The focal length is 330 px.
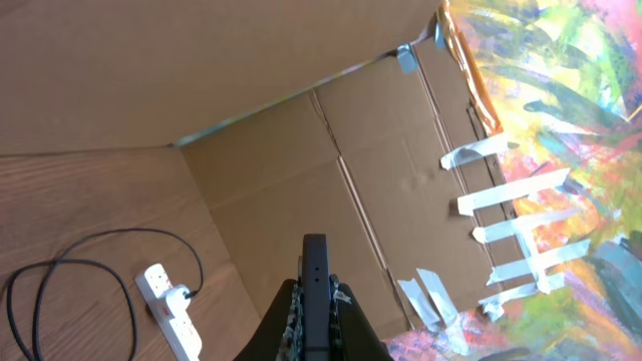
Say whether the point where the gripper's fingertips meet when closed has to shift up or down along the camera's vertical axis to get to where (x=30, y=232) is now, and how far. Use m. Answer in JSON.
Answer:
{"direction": "down", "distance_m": 0.041}

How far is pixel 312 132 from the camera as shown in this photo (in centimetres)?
96.3

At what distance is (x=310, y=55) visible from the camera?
660 mm

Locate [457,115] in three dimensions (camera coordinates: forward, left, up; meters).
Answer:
(0.931, -0.389, 0.187)

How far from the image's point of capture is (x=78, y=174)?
1.936 ft

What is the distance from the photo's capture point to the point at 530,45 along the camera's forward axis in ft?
2.962

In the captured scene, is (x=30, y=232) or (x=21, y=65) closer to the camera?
(x=21, y=65)

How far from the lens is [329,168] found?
0.973 meters

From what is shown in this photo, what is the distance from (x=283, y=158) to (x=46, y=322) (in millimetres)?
651

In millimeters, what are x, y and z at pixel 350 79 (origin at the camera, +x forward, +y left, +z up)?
(937, -82, 291)

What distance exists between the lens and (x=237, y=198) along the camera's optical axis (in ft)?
3.296

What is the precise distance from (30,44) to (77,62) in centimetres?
5.6

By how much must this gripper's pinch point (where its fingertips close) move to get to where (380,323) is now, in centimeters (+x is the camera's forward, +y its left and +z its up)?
(93.0, -18.6, -41.6)

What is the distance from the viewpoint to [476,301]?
3.281 feet

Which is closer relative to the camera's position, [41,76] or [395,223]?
[41,76]

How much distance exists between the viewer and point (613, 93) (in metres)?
0.912

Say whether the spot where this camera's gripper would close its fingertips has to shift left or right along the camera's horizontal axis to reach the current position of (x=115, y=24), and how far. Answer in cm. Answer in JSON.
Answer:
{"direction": "left", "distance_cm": 19.2}

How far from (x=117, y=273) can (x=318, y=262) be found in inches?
25.00

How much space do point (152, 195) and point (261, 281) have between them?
43.5 centimetres

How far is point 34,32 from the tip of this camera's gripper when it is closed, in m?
0.331

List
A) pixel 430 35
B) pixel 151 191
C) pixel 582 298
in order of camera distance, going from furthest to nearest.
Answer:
pixel 582 298, pixel 430 35, pixel 151 191

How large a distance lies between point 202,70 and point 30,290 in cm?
38.6

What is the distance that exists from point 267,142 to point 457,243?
0.647 metres

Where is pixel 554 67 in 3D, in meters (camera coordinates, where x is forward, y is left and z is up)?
(0.908, -0.653, 0.319)

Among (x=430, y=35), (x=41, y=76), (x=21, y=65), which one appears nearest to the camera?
(x=21, y=65)

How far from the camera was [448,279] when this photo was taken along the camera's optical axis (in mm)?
995

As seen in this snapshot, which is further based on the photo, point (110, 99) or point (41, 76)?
point (110, 99)
